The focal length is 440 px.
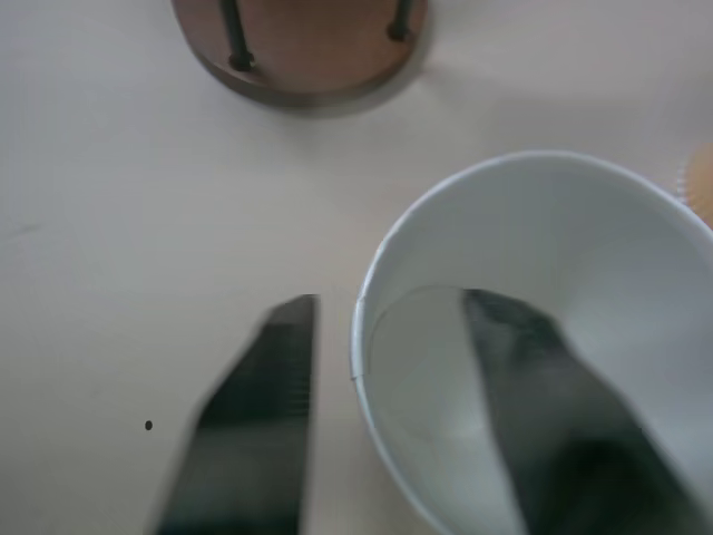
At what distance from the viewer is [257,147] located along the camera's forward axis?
180mm

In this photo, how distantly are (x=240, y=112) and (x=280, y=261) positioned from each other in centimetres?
6.8

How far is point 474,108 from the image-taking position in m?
0.195

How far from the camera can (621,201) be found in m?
0.097

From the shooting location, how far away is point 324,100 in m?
0.183

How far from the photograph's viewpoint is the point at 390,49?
18.7 cm

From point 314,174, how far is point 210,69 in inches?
2.48

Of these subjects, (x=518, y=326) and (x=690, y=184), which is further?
(x=690, y=184)

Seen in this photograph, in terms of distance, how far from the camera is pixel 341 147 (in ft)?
0.602

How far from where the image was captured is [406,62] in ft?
0.645

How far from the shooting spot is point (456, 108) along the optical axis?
0.636 feet

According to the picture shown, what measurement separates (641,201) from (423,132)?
0.356 feet

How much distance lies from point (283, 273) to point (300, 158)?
0.050m

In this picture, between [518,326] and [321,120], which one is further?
[321,120]

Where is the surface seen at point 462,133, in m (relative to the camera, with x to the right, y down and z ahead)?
(0.049, -0.058, 0.191)

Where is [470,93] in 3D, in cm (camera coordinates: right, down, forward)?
(5.4, -7.8, 19.7)
